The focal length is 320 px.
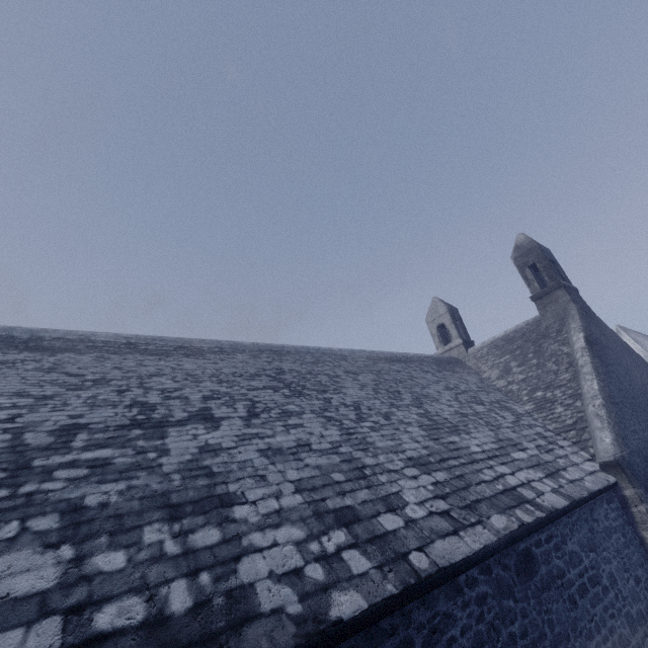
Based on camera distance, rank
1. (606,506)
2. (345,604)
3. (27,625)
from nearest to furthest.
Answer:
(27,625) → (345,604) → (606,506)

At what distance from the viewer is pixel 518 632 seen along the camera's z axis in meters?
4.22

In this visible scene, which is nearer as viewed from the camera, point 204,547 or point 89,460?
point 204,547

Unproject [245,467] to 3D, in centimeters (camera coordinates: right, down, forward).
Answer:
(-117, 213, 483)

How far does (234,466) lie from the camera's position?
479 centimetres

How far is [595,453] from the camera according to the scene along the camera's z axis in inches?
326

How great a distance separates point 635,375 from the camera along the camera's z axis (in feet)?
42.3

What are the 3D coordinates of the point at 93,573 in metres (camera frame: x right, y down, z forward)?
(-2.08, 2.25, 2.92)

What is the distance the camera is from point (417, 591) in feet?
11.6

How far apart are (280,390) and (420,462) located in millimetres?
3678

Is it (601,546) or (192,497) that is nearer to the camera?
(192,497)

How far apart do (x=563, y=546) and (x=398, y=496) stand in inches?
127

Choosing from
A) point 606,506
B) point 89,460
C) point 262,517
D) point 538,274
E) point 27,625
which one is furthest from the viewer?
point 538,274

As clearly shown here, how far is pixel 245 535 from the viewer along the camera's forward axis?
3.68 m

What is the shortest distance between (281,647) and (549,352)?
44.6 feet

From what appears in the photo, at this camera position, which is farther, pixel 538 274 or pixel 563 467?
pixel 538 274

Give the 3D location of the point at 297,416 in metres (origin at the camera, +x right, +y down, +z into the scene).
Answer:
(-0.57, 1.96, 6.84)

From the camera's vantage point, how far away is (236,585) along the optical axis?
3107 mm

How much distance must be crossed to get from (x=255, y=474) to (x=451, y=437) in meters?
4.87

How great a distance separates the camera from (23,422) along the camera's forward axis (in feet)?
15.9

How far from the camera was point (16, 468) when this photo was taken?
393 centimetres

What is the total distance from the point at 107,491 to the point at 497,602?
514 cm

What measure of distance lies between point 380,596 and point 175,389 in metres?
5.51
